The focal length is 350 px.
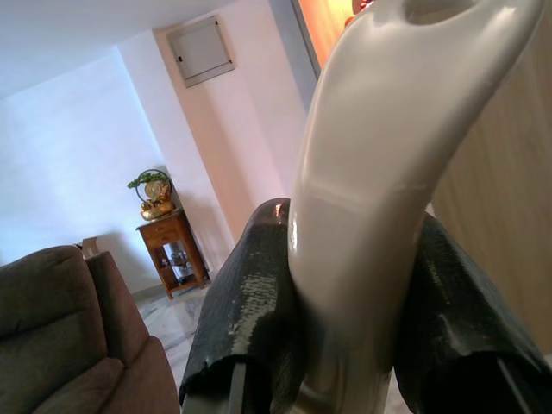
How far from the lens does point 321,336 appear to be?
0.207 feet

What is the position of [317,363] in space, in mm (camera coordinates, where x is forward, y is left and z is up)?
(65, -7, -30)

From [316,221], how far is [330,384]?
0.110ft

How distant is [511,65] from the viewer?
0.207ft

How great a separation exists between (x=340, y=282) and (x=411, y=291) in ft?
0.04

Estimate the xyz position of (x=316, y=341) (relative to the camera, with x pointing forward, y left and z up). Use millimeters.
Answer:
(64, -7, -26)

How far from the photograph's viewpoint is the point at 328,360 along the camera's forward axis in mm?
65

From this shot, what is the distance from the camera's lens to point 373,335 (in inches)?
2.46

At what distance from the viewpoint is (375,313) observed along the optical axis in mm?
60

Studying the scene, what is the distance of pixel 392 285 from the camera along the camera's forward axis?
0.06m

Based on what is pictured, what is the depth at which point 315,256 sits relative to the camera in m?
0.06

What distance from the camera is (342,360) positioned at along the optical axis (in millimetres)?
65

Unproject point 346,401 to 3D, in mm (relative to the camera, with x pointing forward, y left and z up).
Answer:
(70, -14, -40)

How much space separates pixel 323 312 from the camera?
2.40 inches
